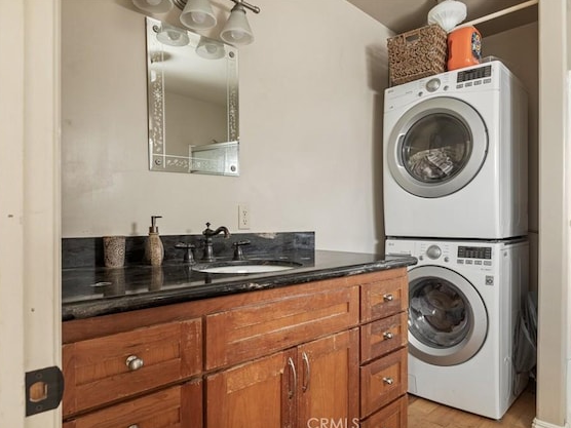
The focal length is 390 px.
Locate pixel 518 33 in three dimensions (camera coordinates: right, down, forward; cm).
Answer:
(166, -129, 281)

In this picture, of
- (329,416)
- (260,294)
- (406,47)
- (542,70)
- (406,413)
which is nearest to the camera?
(260,294)

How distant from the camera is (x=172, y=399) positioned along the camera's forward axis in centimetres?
88

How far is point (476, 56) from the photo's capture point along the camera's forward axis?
229 cm

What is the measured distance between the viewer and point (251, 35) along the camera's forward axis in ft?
5.76

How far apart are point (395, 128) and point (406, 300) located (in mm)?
1226

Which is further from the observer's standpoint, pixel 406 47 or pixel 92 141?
pixel 406 47

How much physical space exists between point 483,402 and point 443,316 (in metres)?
0.47

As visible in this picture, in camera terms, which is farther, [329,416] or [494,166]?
[494,166]

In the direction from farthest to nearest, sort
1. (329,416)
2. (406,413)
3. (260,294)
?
1. (406,413)
2. (329,416)
3. (260,294)

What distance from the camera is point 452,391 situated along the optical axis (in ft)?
7.15

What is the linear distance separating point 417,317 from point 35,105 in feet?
7.70

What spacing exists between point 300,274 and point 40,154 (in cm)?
87

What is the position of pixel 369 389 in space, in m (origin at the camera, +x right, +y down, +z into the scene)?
(0.30, 0.64, 1.42)

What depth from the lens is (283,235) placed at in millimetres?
2053

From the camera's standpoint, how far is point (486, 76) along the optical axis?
210 centimetres

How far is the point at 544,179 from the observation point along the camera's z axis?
1.98m

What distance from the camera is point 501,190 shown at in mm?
2104

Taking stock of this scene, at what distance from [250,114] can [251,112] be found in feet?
0.04

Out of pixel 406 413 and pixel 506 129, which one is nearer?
pixel 406 413

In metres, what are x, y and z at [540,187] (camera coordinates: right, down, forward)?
(1.29, -0.13, 1.98)

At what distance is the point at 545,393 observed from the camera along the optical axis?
1.96 m

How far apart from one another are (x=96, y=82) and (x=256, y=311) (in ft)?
3.37
